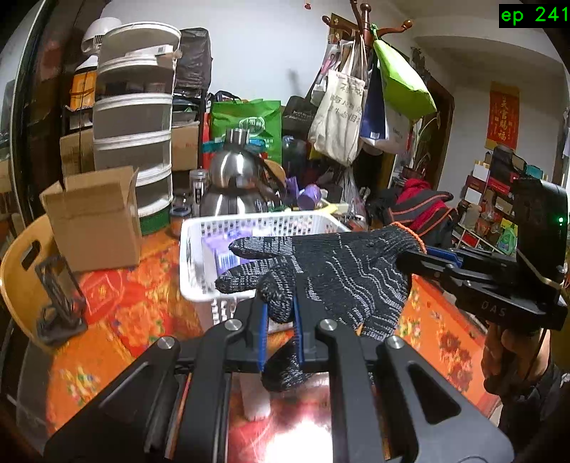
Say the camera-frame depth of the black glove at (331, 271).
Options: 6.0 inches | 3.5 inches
6.0 inches
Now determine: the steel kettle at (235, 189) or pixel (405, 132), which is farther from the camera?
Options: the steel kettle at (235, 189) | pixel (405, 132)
pixel (405, 132)
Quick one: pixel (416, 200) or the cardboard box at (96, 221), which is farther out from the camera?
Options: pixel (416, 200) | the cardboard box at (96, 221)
pixel (416, 200)
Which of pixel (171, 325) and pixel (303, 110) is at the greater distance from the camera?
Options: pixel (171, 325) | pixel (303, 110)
pixel (303, 110)
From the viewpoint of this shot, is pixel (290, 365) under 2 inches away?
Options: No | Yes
No
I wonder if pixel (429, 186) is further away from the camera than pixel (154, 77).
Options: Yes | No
Yes
